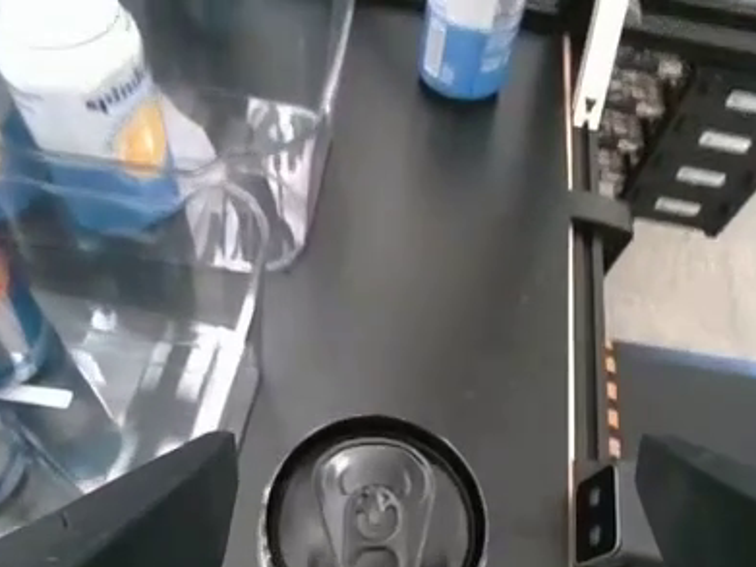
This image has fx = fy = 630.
Operator: Hand placement for shoving the blue-topped can near (476, 64) away from the gripper: right or left side of it, from the camera's view?
Robot: Left
Operator: For a viewer looking at a mirror reflection of this photo, which item sits on the left-hand side, the blue-topped can near (476, 64) or the white can near (64, 41)?
Robot: The blue-topped can
Operator: Suppose the image is mirrored across its horizontal midline. Is the white can near (64, 41) then left or right of centre?
Robot: Left
